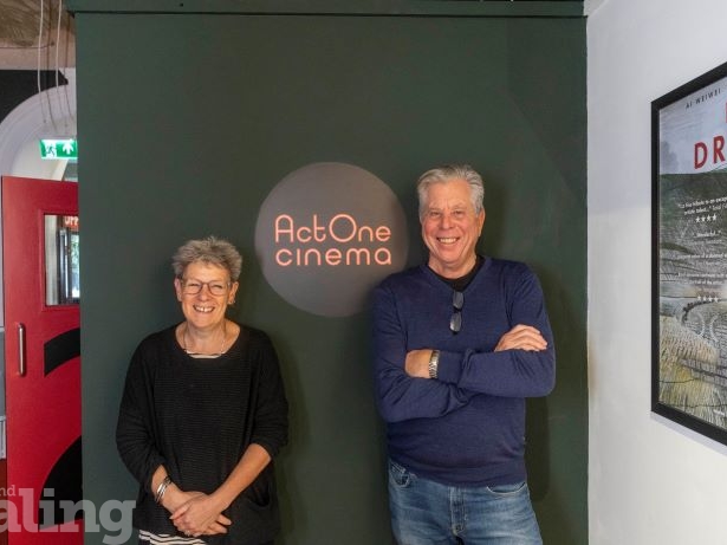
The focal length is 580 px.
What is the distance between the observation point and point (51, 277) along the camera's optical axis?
3.04 m

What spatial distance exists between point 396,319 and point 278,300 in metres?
0.59

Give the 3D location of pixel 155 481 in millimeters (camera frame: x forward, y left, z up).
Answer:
(1865, 671, -675)

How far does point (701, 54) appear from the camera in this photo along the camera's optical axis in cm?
158

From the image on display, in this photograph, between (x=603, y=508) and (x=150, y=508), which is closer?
(x=150, y=508)

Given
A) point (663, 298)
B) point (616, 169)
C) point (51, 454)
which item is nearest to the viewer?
point (663, 298)

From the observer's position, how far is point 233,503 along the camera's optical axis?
6.31 feet

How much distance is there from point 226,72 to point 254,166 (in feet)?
1.26

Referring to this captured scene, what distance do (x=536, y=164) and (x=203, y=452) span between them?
167 cm

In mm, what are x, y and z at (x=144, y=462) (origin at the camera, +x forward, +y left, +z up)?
(1876, 709, -617)

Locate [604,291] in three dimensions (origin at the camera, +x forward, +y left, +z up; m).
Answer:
(2.22, -0.93, -0.07)

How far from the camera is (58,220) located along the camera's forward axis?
3.08 m

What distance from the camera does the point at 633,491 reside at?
6.60 ft

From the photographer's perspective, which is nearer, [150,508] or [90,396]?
[150,508]

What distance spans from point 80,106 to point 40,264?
110 centimetres

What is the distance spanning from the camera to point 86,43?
2.25m

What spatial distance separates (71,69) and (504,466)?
5.13 metres

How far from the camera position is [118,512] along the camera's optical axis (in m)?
2.30

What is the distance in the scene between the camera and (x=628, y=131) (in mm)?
2026

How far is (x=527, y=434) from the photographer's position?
2.38 meters

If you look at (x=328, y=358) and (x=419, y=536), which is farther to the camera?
(x=328, y=358)

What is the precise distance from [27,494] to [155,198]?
185 cm

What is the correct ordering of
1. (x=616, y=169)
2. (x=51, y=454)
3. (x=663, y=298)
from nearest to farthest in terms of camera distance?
1. (x=663, y=298)
2. (x=616, y=169)
3. (x=51, y=454)
